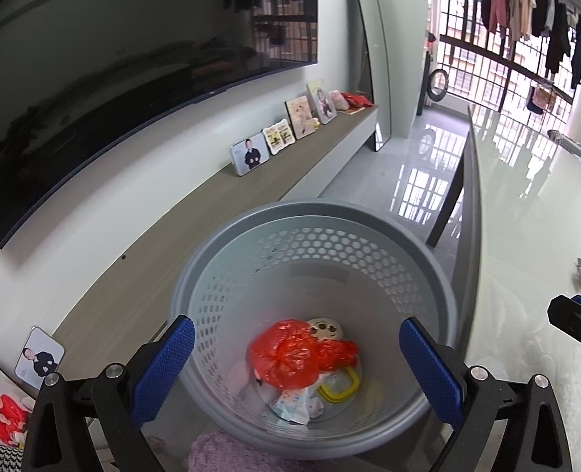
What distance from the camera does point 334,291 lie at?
1.254ft

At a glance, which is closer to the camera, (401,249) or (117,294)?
(401,249)

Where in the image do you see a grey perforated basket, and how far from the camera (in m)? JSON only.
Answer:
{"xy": [318, 225], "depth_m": 0.315}

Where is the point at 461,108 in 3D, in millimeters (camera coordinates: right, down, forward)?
(2390, -1832, 2687)

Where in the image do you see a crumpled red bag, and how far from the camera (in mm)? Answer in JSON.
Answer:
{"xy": [293, 353], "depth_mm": 316}

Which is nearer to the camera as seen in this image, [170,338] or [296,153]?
[170,338]

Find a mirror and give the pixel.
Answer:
(375,59)

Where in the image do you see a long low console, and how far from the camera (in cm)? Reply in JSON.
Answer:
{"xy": [214, 217], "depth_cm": 78.6}

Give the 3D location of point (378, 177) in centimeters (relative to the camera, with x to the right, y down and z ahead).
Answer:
(58.4, -39.5, 161.4)

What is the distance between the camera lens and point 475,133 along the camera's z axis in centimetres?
44.4

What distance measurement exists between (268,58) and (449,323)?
101.5 centimetres

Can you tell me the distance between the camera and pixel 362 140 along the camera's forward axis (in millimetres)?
1515

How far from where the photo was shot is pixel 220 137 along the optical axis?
0.91 m

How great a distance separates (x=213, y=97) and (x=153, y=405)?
0.94 m

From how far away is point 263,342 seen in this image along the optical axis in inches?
13.54

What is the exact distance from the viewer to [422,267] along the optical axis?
0.24 metres

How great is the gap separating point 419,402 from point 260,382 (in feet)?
0.89

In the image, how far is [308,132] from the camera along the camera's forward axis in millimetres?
1181

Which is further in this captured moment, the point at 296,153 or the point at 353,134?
the point at 353,134

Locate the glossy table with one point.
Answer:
[548,259]

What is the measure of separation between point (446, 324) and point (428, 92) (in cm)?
336.2

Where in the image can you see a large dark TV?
(89, 92)

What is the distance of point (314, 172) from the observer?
101.9cm
